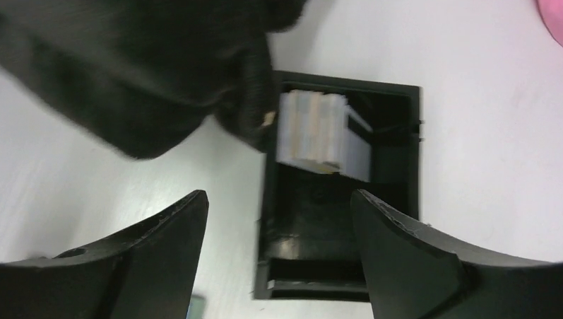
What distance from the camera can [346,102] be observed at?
24.3cm

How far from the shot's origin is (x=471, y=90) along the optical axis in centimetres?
33.5

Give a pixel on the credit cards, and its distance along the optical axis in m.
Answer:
[321, 131], 0.235 m

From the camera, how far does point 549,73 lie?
34.9cm

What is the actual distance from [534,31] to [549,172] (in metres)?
0.165

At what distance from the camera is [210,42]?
0.526 feet

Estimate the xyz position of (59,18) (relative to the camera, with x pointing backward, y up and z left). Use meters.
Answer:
(-0.157, 0.073, 0.114)

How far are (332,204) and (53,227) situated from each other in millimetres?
253

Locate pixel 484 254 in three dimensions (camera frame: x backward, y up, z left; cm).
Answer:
(-7.3, -2.3, -4.9)

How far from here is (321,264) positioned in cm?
27.4

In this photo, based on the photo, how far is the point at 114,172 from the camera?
0.282m

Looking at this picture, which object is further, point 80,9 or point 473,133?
point 473,133

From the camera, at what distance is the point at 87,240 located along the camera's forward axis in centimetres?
27.2

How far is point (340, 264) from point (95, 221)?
0.224m

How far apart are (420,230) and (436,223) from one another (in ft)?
0.823

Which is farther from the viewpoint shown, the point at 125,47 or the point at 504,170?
the point at 504,170

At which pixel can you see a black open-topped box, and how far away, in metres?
[337, 273], 0.262 metres

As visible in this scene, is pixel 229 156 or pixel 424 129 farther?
pixel 424 129

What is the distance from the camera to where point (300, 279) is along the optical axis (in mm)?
249
